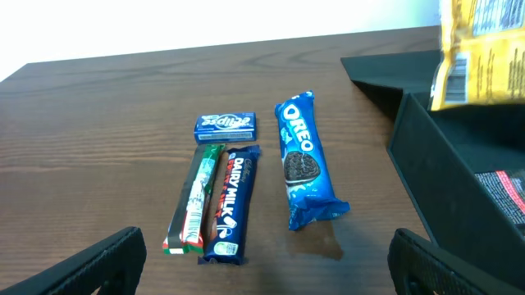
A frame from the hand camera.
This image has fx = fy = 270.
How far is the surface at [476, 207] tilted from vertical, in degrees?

~0 degrees

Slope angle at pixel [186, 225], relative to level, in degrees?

~11 degrees

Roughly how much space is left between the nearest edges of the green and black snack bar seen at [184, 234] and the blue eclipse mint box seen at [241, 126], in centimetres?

~2cm

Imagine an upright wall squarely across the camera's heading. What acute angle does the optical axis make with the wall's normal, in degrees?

~43 degrees

